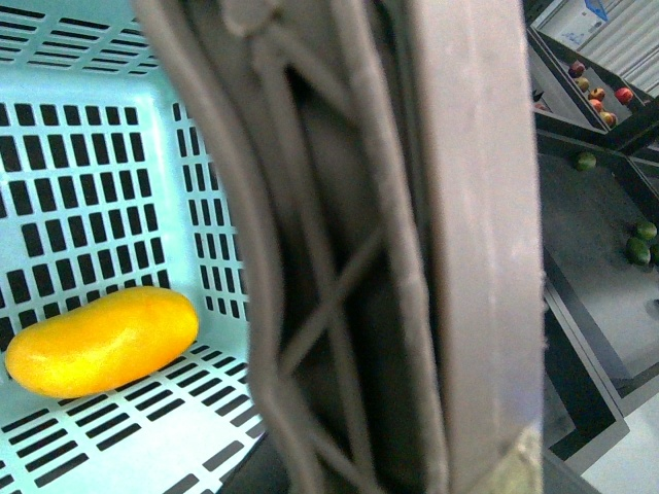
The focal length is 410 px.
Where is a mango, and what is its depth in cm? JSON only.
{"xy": [88, 350], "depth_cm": 24.7}
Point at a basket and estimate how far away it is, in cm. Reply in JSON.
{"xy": [113, 201], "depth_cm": 29.7}
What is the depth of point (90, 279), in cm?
29.2
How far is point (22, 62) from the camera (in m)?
0.23
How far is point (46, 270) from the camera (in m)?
0.27
